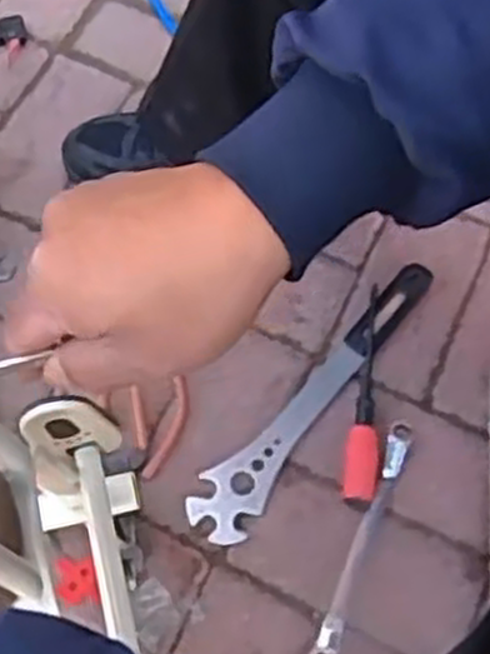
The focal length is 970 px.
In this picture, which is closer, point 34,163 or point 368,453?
point 368,453

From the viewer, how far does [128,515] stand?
0.813m

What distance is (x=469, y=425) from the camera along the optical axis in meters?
0.863

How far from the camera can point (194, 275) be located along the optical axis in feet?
1.193

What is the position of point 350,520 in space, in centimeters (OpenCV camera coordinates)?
(8.6, 15.9, 83.3)

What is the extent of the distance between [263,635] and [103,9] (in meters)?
0.666

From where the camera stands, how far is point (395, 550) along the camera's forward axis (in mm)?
822

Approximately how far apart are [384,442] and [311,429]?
63 millimetres

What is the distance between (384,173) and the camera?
37.6cm

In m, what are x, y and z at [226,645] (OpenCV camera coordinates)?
(-0.016, 0.252, 0.801)

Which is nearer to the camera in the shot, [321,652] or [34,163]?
[321,652]

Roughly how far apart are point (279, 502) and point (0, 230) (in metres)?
0.372

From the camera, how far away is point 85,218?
1.223 ft

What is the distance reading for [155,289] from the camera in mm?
362

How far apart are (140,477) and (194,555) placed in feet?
0.253

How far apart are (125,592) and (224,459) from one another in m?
0.136

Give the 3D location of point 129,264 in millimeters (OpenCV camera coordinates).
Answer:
(-44, -24, 359)

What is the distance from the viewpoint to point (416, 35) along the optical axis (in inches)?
13.88

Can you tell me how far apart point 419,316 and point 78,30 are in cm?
48.5

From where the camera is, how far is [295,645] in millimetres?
802
